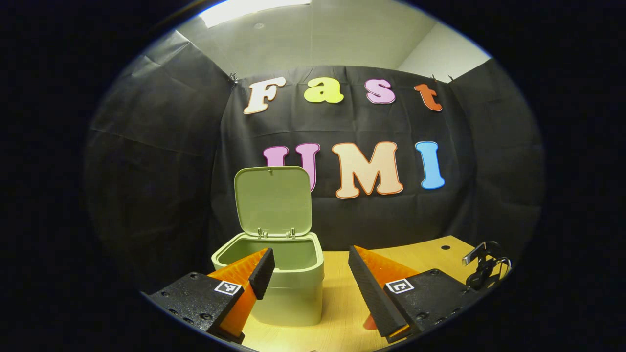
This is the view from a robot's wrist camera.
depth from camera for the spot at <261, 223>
37.8 centimeters
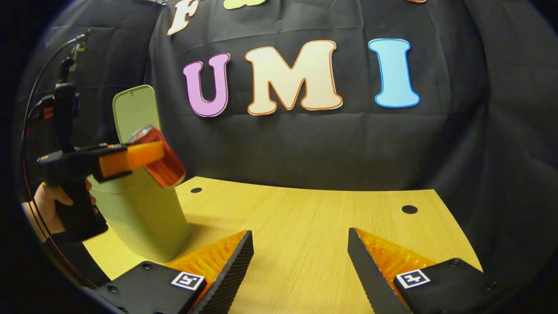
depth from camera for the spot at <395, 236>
39.9 centimeters
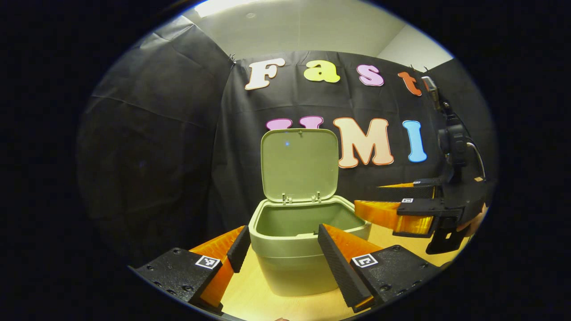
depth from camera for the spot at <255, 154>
80.8 centimeters
